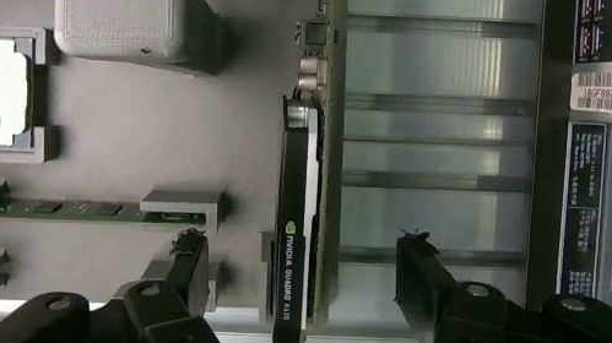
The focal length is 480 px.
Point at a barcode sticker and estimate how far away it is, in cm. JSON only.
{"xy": [597, 92], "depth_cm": 21.0}
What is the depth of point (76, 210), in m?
0.23
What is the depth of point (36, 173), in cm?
24.0
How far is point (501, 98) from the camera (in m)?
0.24
